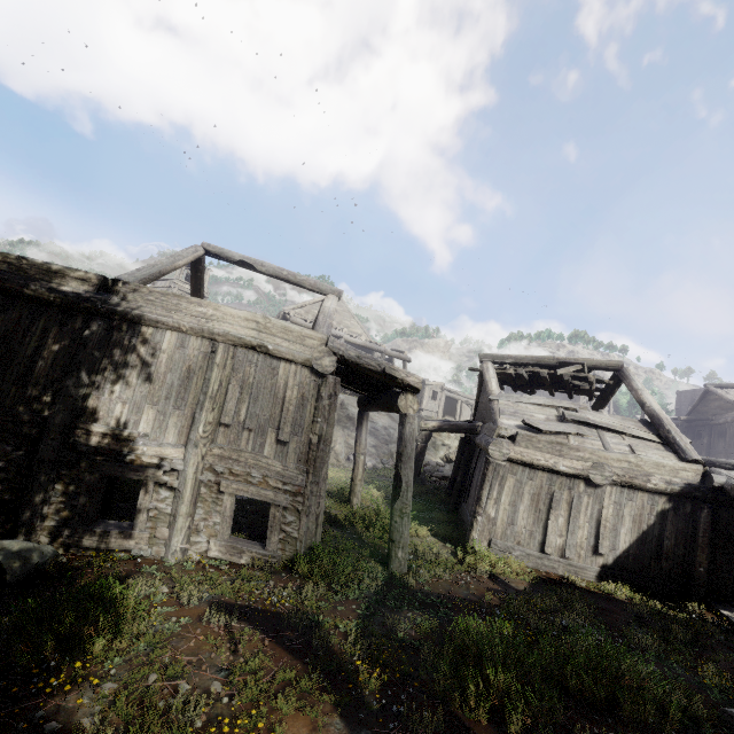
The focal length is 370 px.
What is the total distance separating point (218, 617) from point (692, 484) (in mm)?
10743

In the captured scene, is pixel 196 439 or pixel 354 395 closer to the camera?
pixel 196 439

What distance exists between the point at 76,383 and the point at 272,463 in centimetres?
394

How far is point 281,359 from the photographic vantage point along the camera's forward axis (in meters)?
8.05

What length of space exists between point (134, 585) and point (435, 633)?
15.2 feet

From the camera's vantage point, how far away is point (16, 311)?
275 inches

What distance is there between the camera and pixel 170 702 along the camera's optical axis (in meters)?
3.67

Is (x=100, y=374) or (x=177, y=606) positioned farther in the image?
(x=100, y=374)

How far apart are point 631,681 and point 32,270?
11.8 m

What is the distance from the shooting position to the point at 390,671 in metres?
4.64

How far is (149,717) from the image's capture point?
354 cm

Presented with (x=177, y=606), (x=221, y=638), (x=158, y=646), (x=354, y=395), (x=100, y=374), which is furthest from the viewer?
(x=354, y=395)

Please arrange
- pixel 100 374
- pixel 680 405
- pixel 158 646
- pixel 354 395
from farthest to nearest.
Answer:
1. pixel 680 405
2. pixel 354 395
3. pixel 100 374
4. pixel 158 646

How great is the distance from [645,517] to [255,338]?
34.1ft

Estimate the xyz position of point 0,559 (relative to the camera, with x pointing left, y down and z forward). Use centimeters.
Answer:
(542, 284, 543)

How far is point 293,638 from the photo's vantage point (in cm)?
493

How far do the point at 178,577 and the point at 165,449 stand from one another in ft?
7.61

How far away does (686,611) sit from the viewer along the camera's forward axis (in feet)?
26.0

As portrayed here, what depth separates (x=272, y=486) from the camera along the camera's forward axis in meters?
7.57

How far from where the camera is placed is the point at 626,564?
9.05 meters

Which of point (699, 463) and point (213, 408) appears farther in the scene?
point (699, 463)

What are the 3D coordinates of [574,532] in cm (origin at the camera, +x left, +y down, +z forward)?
(-526, 421, 932)

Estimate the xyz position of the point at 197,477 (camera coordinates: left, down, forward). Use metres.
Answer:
(3.32, 2.17, 7.20)
